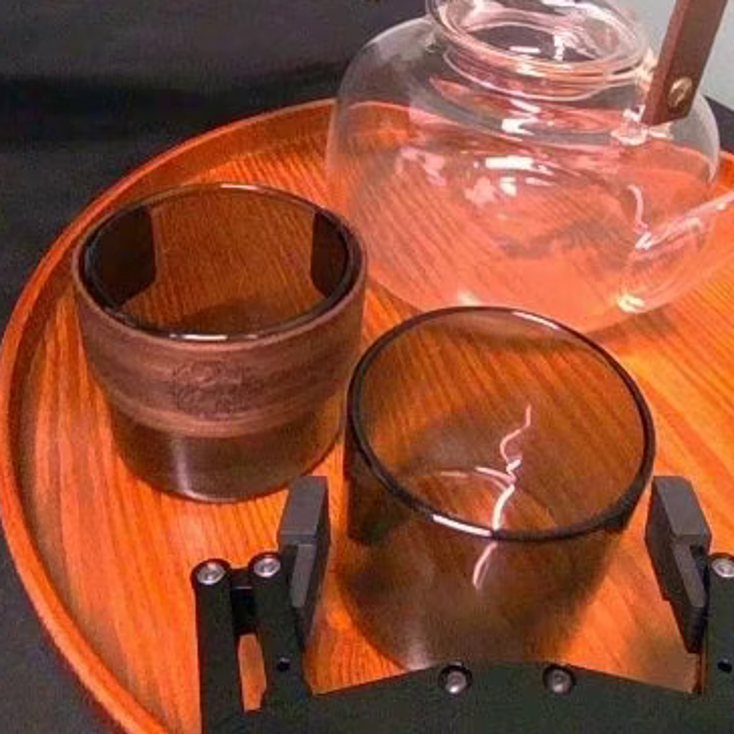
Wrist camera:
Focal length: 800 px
object width the brown cup at [218, 289]: 0.064m.
sensor-to-teapot distance: 0.241m.
the brown cup at [218, 289] distance to camera: 0.241m.
